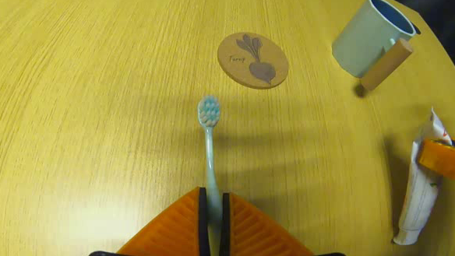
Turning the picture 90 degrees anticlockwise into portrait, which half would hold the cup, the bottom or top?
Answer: Top
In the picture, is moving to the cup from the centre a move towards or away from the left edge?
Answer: Away from
